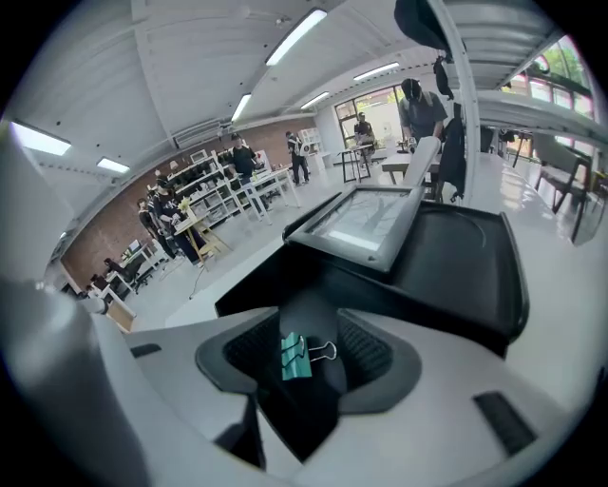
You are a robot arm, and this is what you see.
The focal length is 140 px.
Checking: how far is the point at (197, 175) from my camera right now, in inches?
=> Its depth is about 120.3 inches.
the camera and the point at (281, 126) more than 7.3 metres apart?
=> nope
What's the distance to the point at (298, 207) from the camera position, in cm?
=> Somewhere near 271.0 centimetres.
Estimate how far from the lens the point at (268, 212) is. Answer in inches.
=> It's 120.7 inches away.
